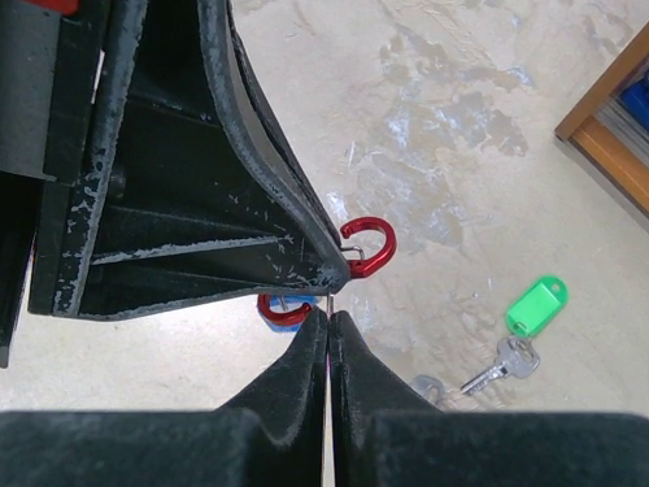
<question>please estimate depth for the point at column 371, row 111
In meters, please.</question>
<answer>Roughly 0.356 m</answer>
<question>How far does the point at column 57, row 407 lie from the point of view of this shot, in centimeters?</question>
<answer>Roughly 28.7 cm</answer>
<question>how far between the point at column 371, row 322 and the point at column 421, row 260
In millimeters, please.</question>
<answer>Roughly 51 mm</answer>
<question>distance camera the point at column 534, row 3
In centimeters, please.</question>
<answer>Roughly 39.3 cm</answer>
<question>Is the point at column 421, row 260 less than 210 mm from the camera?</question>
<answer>Nope</answer>
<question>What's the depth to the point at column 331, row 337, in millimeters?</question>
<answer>Roughly 120 mm</answer>
